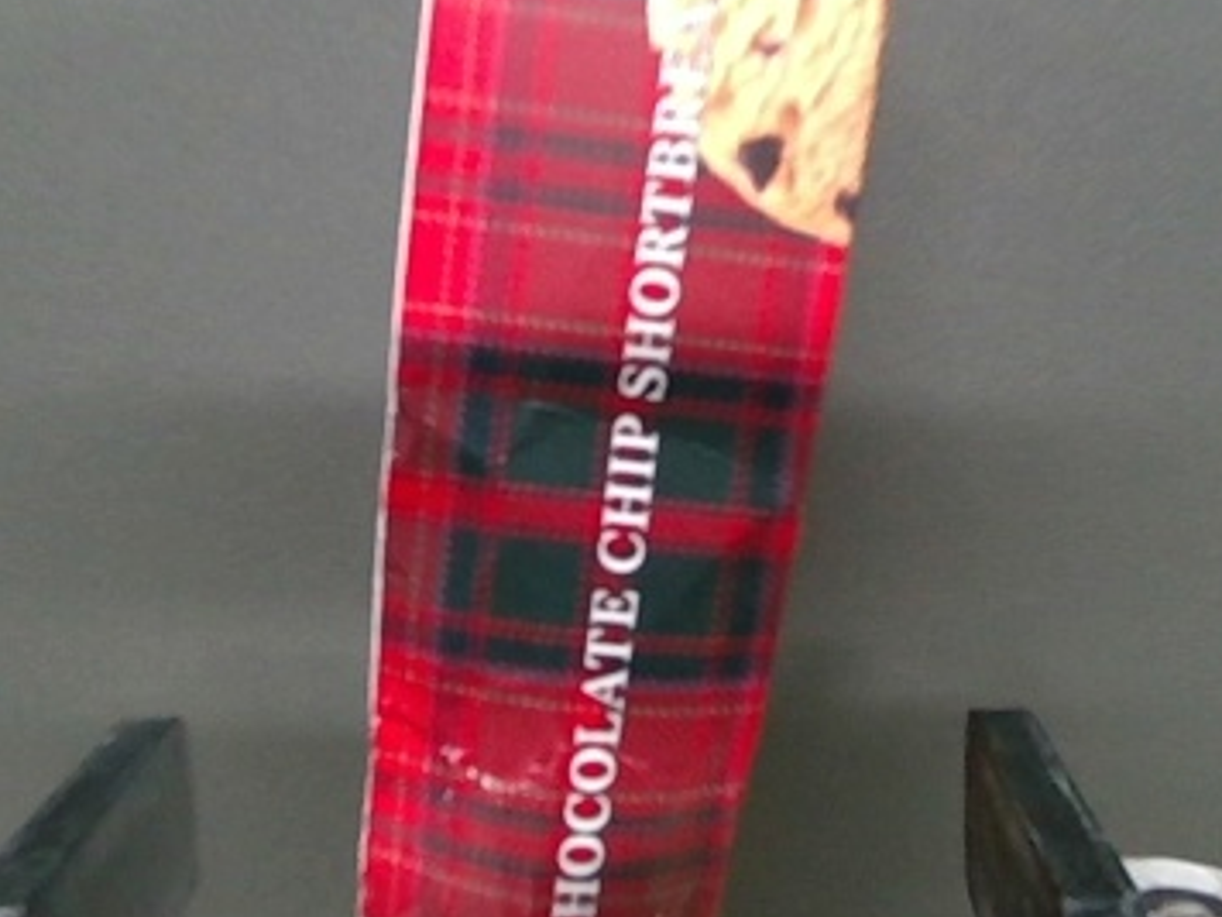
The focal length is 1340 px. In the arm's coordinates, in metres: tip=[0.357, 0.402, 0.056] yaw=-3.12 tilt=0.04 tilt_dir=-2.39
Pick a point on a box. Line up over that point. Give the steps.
Box: at (602, 482)
Where the gripper would land: (566, 719)
Error right in the picture ≈ 0.006 m
Error up in the picture ≈ 0.036 m
Picture right, in the arm's axes = (cos(yaw), sin(yaw)) = (cos(-3.12), sin(-3.12)) = (-1.000, -0.022)
Picture up, in the arm's axes = (-sin(yaw), cos(yaw)) = (0.022, -1.000)
Move = error right · picture right + error up · picture up = 0.006 · (-1.000, -0.022) + 0.036 · (0.022, -1.000) = (-0.005, -0.036) m
Goal = tip + move = (0.357, 0.402) + (-0.005, -0.036) = (0.352, 0.366) m
Distance to move = √((-0.005)² + (-0.036)²) = 0.036 m
Lined up already (within 0.02 m)? 0.036 ≥ 0.02, so no
